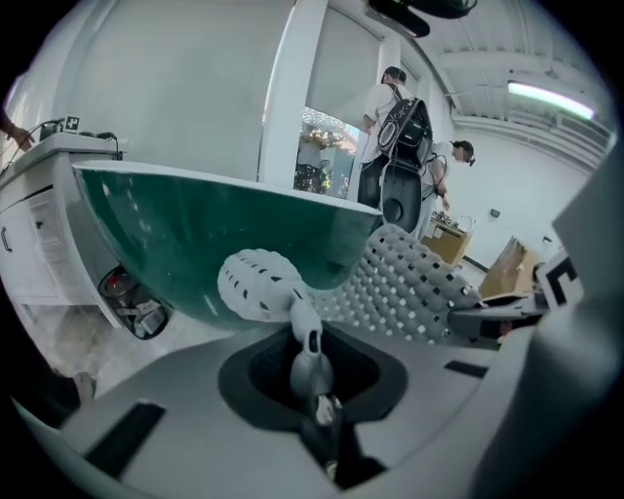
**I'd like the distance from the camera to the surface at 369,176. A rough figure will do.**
~90 centimetres.

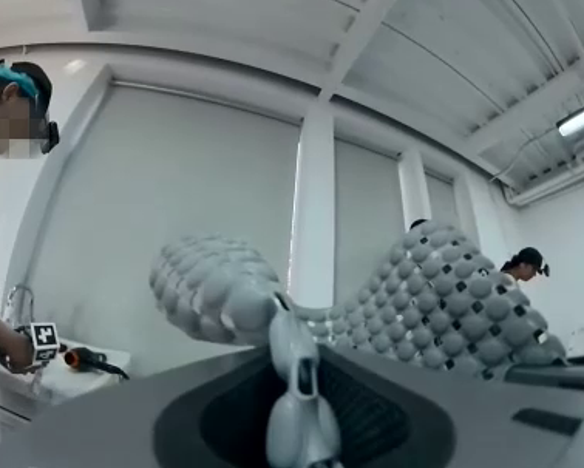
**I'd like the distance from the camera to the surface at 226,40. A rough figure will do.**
~132 centimetres.

